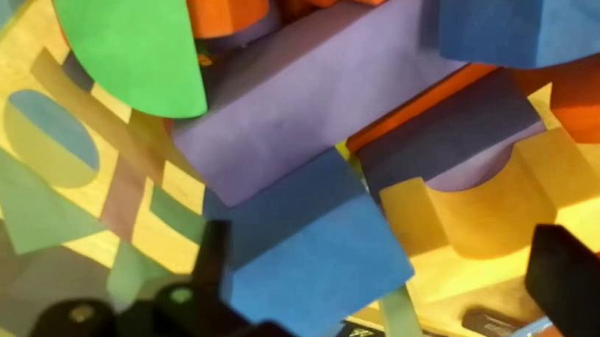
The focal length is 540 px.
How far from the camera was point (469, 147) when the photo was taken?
22.3 cm

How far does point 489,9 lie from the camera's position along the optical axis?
0.575 feet

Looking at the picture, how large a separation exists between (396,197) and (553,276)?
83 mm

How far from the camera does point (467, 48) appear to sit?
0.18 m

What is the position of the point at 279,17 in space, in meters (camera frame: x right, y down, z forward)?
(-0.009, -0.063, 0.229)

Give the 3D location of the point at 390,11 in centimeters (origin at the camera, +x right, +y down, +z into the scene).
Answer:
(3.1, -5.5, 19.2)

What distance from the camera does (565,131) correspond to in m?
0.22

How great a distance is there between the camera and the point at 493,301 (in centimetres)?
41.4

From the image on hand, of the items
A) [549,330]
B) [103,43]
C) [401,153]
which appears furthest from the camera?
[549,330]

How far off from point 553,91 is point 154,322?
184 mm

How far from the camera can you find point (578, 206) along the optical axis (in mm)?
200

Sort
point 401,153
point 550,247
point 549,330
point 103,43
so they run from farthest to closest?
1. point 549,330
2. point 401,153
3. point 103,43
4. point 550,247

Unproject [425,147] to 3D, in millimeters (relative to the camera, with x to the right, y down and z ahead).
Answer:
(54, -9, 234)

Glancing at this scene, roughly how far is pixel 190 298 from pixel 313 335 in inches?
3.29

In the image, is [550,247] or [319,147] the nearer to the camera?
[550,247]

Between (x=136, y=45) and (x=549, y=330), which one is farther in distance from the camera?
(x=549, y=330)

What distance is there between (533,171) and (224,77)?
12.6cm

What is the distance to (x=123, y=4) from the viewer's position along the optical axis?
7.12 inches

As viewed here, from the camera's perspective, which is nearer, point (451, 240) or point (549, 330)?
point (451, 240)

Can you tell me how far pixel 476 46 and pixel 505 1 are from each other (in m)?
0.02

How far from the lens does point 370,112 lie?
20.7 centimetres

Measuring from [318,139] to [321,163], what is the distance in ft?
0.03

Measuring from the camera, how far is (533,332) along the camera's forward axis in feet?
1.37
